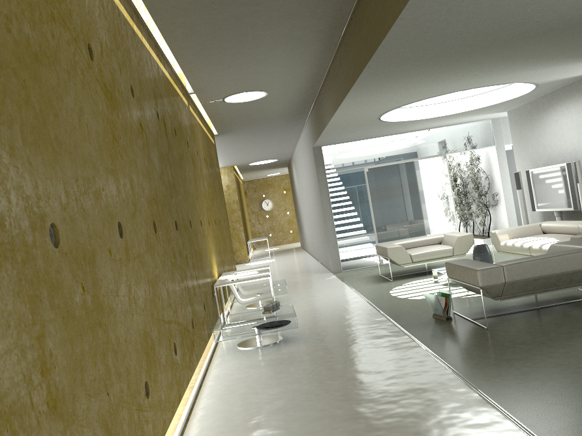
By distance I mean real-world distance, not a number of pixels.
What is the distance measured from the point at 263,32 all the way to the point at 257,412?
3820 millimetres

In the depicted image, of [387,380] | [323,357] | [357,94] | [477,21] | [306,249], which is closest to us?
[387,380]

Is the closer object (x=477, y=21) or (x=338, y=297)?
(x=477, y=21)

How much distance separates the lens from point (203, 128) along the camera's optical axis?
987 cm

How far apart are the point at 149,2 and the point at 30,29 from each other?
8.75ft

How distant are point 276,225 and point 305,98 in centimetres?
1760

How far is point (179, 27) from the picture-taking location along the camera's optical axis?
5.47 metres

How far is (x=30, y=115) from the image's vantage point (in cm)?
216

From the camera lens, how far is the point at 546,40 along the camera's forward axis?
5.87 m

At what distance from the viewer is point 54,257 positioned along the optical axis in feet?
7.10

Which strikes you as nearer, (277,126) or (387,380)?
(387,380)

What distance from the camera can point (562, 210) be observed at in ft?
31.8

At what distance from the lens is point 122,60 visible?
4.04m

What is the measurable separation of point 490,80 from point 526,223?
4.28 m

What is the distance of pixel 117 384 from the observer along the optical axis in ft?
8.78

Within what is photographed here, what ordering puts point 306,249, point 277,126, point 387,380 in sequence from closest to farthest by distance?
point 387,380 < point 277,126 < point 306,249

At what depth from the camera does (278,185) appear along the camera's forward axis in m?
27.4

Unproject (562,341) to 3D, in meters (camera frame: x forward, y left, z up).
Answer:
(4.71, -2.20, -1.00)

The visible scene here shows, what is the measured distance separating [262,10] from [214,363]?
11.5ft

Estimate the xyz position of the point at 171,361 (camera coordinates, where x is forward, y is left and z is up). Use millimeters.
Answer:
(3988, 826, -990)

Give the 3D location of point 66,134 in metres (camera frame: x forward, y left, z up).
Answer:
(2.55, 0.99, 0.37)

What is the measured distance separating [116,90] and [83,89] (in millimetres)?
777

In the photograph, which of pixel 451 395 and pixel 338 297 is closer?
pixel 451 395
